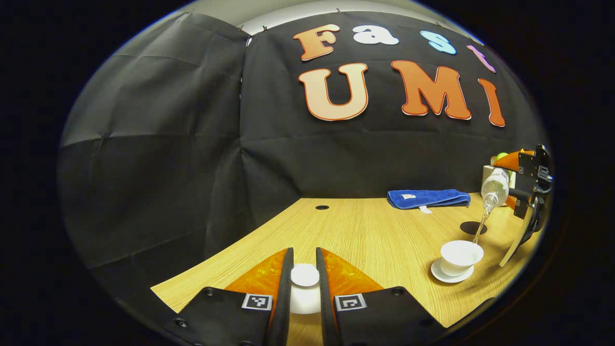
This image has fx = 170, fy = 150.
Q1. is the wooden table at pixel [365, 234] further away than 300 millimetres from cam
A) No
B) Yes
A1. B

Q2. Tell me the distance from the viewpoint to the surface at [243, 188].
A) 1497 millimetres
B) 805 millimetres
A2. B

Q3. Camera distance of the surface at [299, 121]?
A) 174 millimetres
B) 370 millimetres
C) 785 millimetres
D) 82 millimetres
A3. C

